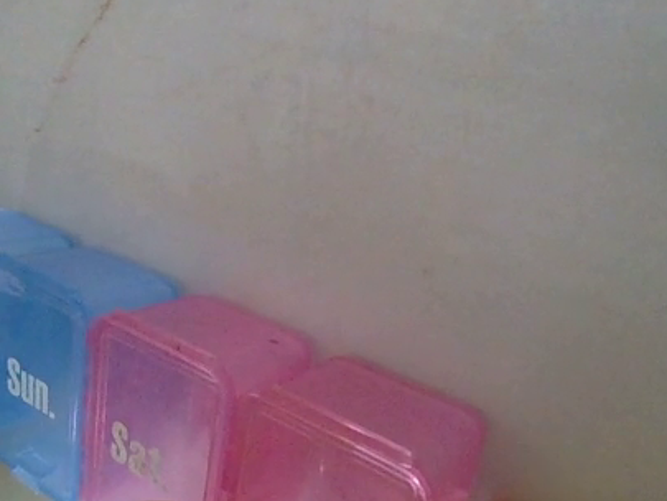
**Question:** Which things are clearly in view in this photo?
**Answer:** A pill organiser and a pale surface

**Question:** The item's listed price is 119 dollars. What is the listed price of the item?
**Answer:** The listed price is 119 dollars.

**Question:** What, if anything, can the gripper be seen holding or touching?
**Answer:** Nothing visible

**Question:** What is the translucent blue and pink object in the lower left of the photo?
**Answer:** A weekly pill organiser

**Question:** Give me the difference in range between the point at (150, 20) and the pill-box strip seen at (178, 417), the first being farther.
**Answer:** Roughly 2.3 centimeters.

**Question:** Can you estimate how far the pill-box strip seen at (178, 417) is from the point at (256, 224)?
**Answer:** Roughly 3.3 centimeters.

